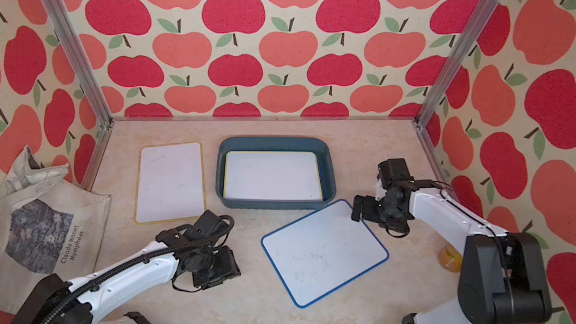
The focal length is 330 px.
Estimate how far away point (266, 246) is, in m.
0.92
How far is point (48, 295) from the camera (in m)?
0.44
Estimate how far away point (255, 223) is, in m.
0.97
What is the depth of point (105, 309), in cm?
46.1
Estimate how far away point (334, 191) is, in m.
0.95
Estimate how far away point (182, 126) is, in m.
1.22
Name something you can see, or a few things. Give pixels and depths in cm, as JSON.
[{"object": "dark teal storage box", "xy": [264, 173], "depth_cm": 105.1}]
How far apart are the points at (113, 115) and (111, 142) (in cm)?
15.6
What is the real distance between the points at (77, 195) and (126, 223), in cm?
16.3
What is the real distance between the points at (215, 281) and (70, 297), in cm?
36.6
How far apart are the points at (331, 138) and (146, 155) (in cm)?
65.1
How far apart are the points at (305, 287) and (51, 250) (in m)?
0.65
